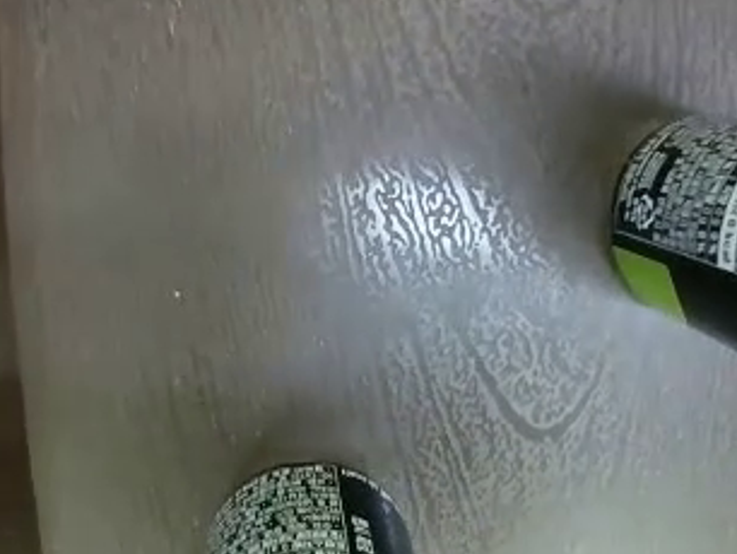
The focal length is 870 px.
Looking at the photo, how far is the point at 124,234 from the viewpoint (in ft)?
0.662

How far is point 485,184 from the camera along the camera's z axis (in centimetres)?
21.3

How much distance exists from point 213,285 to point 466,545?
10.0cm

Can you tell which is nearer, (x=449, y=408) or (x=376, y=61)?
(x=376, y=61)

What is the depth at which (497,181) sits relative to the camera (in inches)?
8.41

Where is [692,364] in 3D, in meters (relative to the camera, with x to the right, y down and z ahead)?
(0.091, 0.022, 0.233)

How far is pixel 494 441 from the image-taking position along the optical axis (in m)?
0.228

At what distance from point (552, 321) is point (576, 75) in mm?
63

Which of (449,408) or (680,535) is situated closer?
(449,408)

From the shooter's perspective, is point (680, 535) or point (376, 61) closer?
point (376, 61)

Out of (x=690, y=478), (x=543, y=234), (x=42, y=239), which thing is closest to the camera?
(x=42, y=239)

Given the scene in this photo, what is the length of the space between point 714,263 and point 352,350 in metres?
0.092

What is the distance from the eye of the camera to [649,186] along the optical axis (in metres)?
0.196

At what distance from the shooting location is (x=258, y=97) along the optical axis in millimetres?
200

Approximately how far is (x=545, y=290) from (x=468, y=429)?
0.136ft

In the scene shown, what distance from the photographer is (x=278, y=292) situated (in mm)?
210

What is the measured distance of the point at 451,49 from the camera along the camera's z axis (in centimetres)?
20.5

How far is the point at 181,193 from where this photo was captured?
0.202 m

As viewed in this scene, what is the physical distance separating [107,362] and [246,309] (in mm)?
37

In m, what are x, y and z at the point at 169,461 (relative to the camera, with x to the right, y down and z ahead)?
(-0.050, 0.047, 0.215)

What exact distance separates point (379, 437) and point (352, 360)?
2.2 cm

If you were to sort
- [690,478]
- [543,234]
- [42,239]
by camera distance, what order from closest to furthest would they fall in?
[42,239] → [543,234] → [690,478]

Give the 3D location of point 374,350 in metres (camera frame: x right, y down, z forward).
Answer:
(0.002, 0.018, 0.217)
